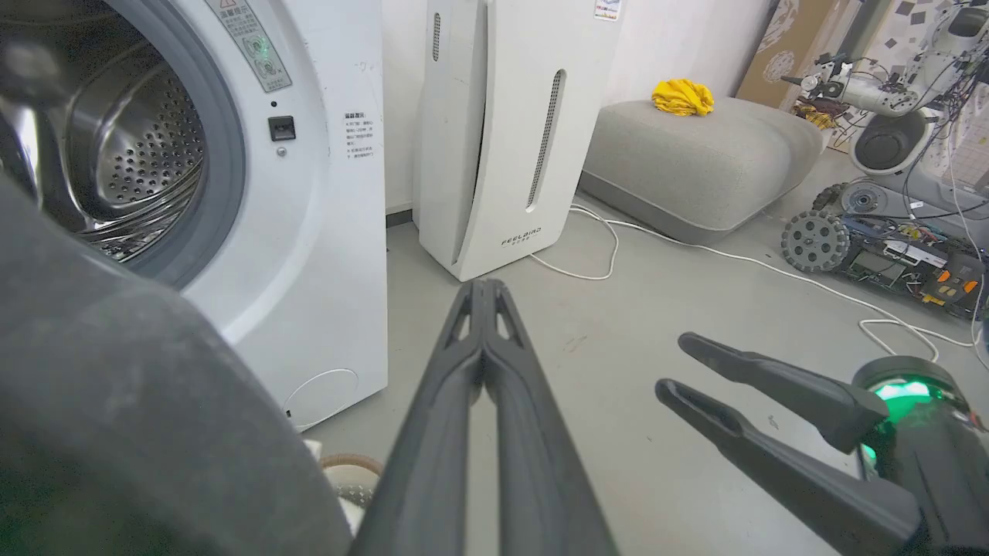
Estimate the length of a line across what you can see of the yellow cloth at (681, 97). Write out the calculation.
Actual size ≈ 19.3 cm
Endpoints: (651, 97), (712, 97)
Size in the image = 712 - 651 = 61 px
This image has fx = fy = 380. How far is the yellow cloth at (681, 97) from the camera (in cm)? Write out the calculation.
Distance = focal length * actual size / size in the image = 380 * 19.3 / 61 = 120.2 cm
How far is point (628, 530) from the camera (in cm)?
54.9
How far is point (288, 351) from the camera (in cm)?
47.9
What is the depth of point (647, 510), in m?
0.576
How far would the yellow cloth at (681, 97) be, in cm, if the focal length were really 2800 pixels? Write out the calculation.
Distance = focal length * actual size / size in the image = 2800 * 19.3 / 61 = 885.9 cm
